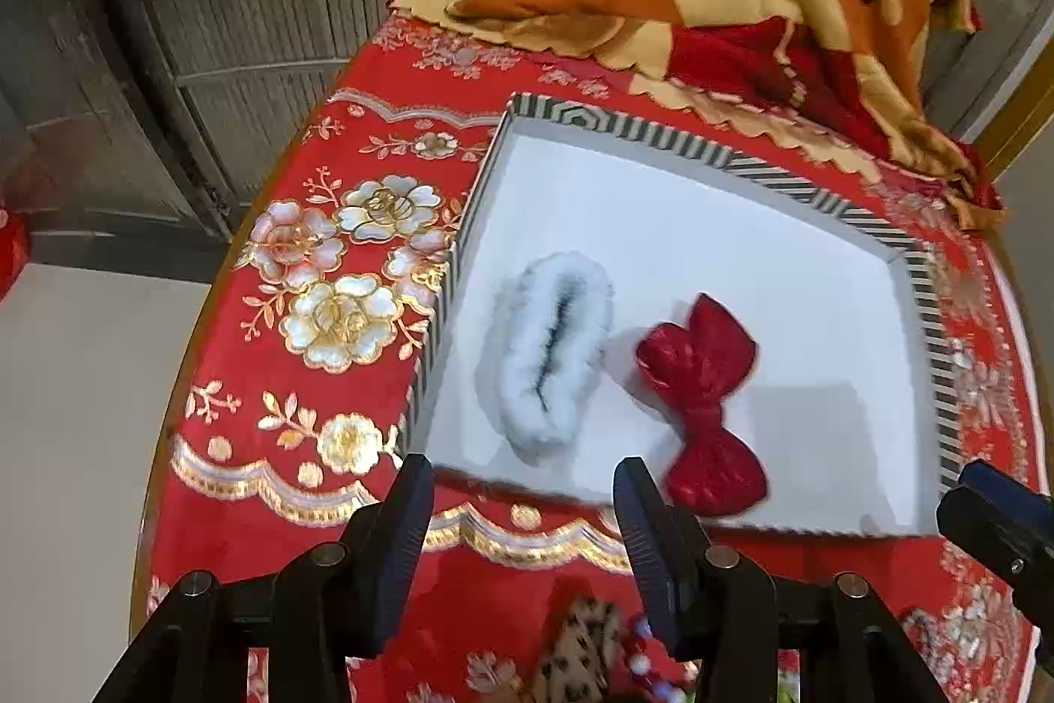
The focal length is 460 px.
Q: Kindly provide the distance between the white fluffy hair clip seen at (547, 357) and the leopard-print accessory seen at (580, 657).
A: 12.5 cm.
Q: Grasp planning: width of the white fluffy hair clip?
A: 4.0 cm.
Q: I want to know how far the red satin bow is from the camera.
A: 20.4 cm.
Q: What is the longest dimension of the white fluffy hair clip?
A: 8.4 cm.
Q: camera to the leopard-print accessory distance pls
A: 15.9 cm.
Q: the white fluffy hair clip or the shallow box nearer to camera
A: The white fluffy hair clip.
